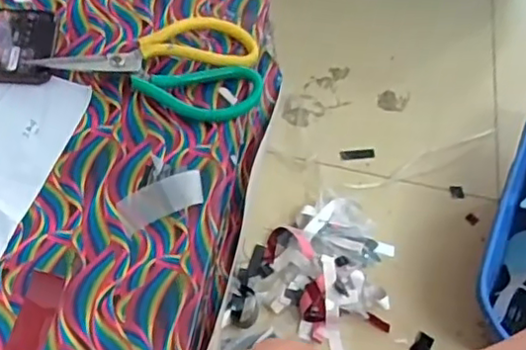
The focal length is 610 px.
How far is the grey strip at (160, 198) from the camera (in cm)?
45.3
